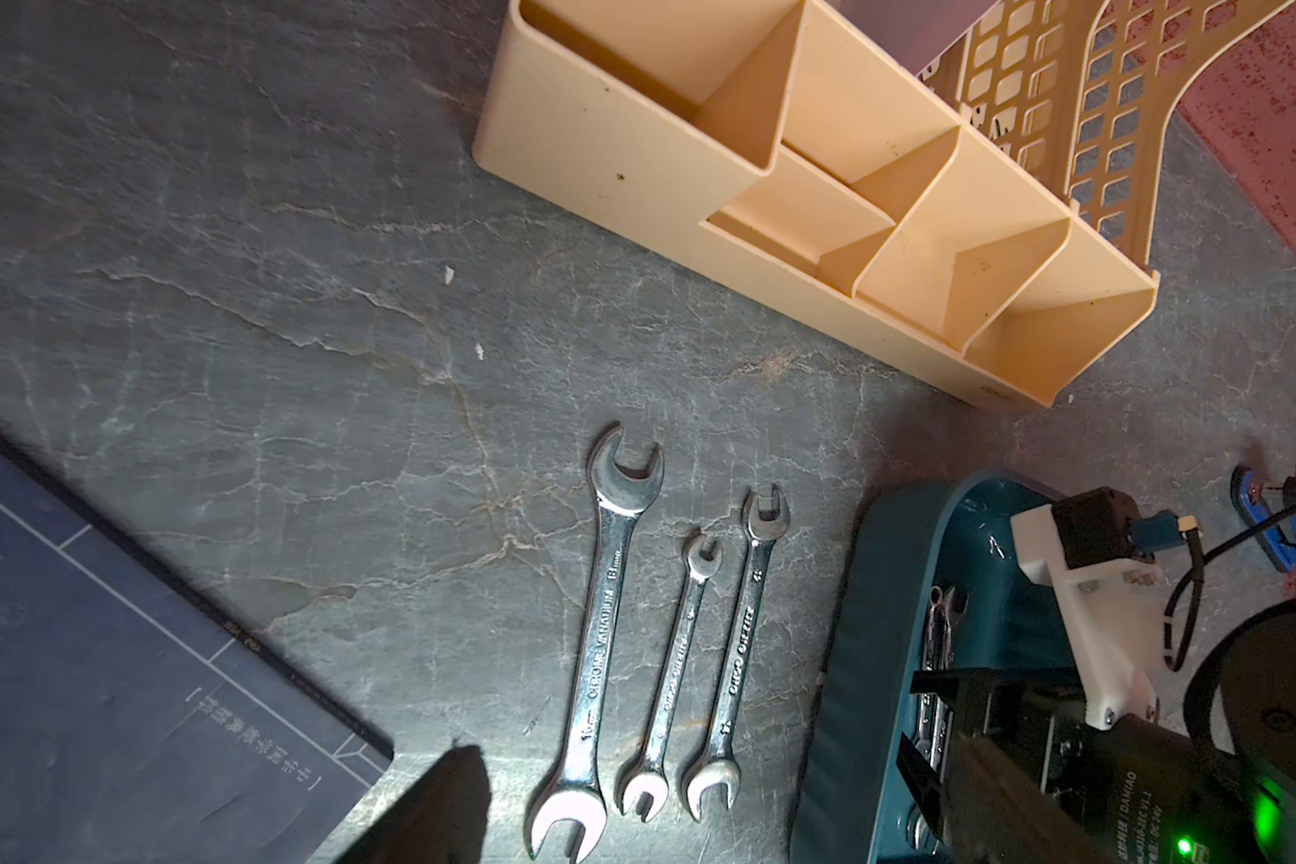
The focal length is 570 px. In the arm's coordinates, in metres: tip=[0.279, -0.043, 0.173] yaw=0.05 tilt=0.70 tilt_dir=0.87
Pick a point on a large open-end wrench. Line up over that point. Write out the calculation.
Large open-end wrench: at (715, 770)
Spot straight below the gripper: (521, 584)
Offset right in the picture ~ 0.090 m
Offset up in the picture ~ -0.093 m
Picture right, in the arm's axes = (cos(yaw), sin(yaw)) = (cos(0.05), sin(0.05)) = (0.999, 0.050)
Picture up, in the arm's axes = (-sin(yaw), cos(yaw)) = (-0.050, 0.999)
Move = offset right * picture right + offset up * picture up = 0.090 * (0.999, 0.050) + (-0.093) * (-0.050, 0.999) = (0.095, -0.088) m
Target = tip + move = (0.279, -0.043) + (0.095, -0.088) = (0.374, -0.131) m
Length of the move = sqrt(0.095**2 + (-0.088)**2) = 0.129 m
Already lined up (within 0.02 m)? 0.129 >= 0.02, so no
